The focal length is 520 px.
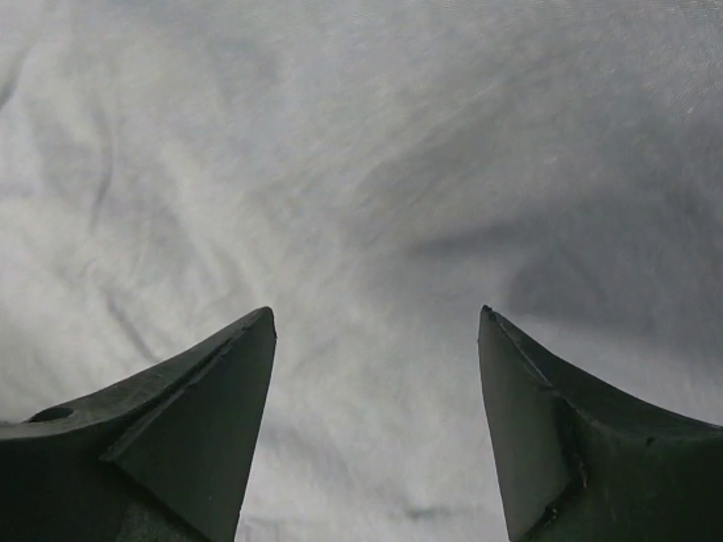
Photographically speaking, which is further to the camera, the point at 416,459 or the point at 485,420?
the point at 416,459

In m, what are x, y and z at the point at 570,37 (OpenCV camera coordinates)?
(0.050, -0.056, 0.119)

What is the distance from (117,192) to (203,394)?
0.174 meters

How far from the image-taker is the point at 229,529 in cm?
11.3

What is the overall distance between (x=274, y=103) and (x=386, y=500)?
176 millimetres

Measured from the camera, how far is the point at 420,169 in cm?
15.5

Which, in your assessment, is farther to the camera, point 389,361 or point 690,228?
point 389,361

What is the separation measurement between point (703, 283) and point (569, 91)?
2.35 inches

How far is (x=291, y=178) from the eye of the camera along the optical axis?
7.18 inches

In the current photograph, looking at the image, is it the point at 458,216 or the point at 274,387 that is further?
the point at 274,387

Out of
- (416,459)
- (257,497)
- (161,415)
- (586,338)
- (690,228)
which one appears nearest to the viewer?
(161,415)

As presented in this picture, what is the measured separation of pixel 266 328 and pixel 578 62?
0.343ft

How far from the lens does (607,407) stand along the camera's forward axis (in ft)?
0.251

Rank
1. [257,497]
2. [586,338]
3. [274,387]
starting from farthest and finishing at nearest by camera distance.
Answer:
[257,497] > [274,387] > [586,338]

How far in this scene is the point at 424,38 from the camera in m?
0.137

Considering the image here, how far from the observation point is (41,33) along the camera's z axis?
21.9cm

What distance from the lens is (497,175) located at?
0.143 meters

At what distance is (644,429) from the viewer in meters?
0.063

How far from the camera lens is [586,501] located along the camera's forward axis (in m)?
0.063

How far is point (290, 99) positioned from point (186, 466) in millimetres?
119

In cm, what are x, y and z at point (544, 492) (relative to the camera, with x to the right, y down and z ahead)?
(2.9, 3.5, 8.1)

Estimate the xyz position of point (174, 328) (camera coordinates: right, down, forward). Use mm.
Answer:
(-93, 28, 263)

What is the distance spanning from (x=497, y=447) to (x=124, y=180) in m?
0.194
